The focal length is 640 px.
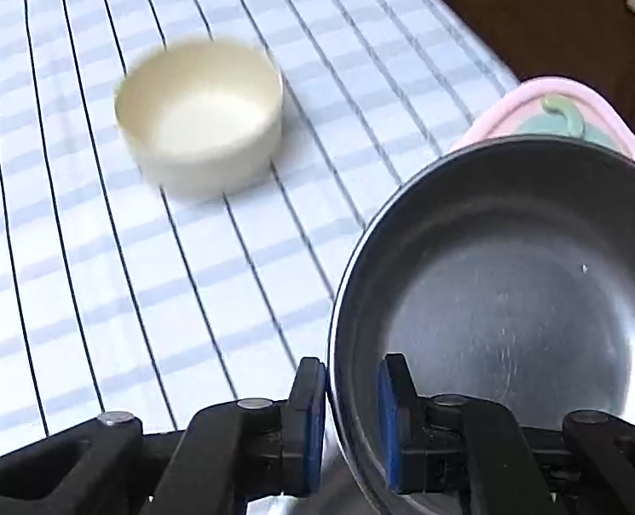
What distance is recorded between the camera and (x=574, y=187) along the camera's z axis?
0.182 meters

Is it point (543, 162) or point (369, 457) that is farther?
point (543, 162)

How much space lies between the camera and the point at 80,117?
455 millimetres

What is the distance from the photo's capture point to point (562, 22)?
5.322 ft

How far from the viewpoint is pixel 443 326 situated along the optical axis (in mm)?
188

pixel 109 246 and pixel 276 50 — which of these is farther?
pixel 276 50

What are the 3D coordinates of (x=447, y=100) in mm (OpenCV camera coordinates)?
(98, -119, 466)

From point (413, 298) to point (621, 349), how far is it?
0.070m

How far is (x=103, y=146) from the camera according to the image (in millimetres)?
441

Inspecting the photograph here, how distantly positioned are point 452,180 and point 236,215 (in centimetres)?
25.2

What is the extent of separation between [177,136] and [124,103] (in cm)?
5.2

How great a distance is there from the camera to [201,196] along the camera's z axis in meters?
0.417

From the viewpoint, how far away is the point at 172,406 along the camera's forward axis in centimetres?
34.9

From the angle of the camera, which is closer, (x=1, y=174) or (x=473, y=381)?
(x=473, y=381)

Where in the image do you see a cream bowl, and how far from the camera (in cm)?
(203, 128), 44.8 cm

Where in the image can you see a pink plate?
[548, 103]

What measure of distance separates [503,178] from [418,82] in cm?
31.3

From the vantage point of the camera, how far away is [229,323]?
376mm

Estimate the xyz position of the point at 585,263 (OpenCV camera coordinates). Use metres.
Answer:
(0.085, 0.003, 0.191)
